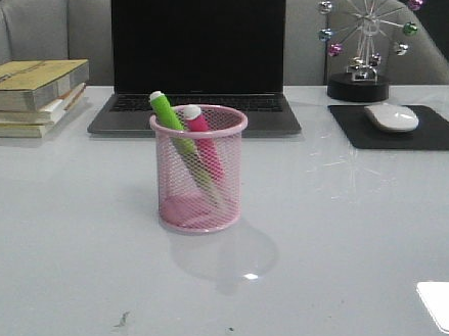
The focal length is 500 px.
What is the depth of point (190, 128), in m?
0.419
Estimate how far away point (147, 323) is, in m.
0.356
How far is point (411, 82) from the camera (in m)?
1.039
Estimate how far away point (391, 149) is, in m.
0.657
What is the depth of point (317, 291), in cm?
38.7
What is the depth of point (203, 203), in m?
0.449
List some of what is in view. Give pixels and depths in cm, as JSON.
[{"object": "bottom pale book", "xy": [37, 131], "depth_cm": 70.6}, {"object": "grey laptop black screen", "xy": [206, 37], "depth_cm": 87.2}, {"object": "white computer mouse", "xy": [390, 117], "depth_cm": 70.7}, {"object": "middle white book", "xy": [49, 112], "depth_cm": 71.4}, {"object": "black mouse pad", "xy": [365, 131], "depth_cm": 72.2}, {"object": "ferris wheel desk ornament", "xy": [367, 16], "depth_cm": 85.5}]
